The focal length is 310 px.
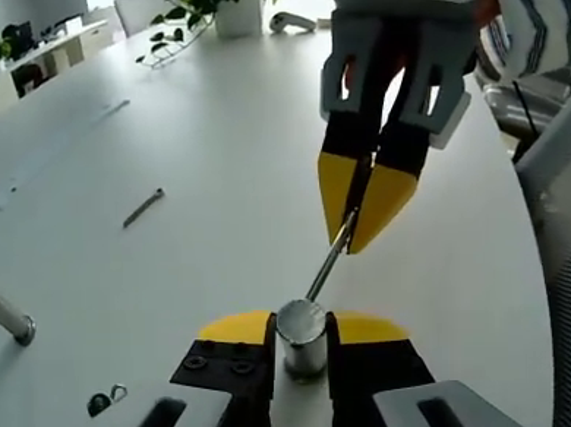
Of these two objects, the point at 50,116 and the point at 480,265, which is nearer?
the point at 480,265

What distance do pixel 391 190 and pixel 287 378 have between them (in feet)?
0.384

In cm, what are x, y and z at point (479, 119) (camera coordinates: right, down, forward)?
(25.8, -11.9, 33.9)

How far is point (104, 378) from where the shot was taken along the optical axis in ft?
0.509

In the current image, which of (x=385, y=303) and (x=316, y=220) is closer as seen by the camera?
(x=385, y=303)

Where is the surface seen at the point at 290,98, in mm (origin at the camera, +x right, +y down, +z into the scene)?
(7, -157, 403)

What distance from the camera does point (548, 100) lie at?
91.8 cm

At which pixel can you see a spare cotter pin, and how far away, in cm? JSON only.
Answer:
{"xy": [144, 205], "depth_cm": 26.5}

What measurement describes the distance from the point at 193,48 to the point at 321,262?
68.8 centimetres

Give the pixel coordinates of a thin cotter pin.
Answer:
(331, 259)

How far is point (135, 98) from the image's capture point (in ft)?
1.533

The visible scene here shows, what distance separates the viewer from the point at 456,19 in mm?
115

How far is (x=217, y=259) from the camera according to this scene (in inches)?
8.74

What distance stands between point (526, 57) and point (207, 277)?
28.3 cm

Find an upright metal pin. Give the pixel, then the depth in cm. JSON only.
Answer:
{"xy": [303, 339], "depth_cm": 11.4}

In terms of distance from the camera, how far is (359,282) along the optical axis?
0.655ft

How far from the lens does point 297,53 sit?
0.564m

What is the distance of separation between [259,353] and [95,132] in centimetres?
44.1

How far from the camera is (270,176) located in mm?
286

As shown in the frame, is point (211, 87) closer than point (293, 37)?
Yes
